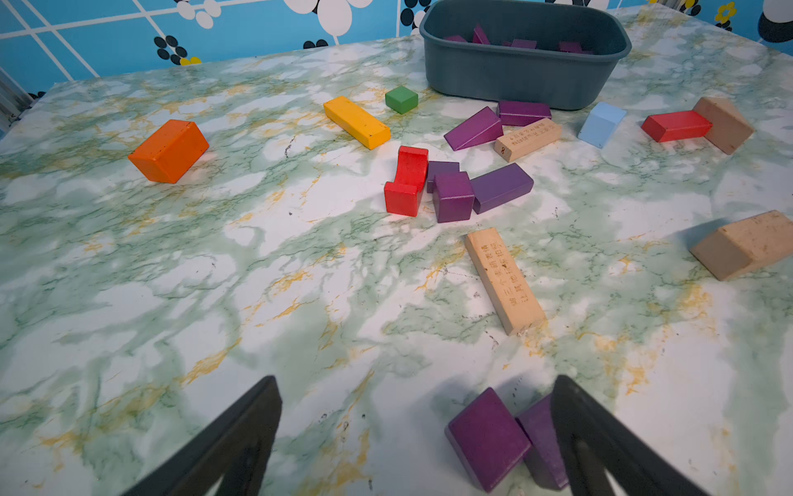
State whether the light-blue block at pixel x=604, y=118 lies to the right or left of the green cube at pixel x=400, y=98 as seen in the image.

right

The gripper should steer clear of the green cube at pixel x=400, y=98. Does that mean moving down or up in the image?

down

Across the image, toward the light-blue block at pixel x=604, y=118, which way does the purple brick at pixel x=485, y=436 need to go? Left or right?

right

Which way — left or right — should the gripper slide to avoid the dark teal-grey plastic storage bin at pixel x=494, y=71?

left

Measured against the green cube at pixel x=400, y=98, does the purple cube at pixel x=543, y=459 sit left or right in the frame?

right

